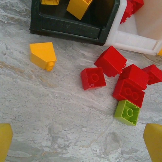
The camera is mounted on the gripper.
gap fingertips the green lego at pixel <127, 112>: 14.6 centimeters
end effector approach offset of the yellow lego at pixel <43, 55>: 10.8 centimeters
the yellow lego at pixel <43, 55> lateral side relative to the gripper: left
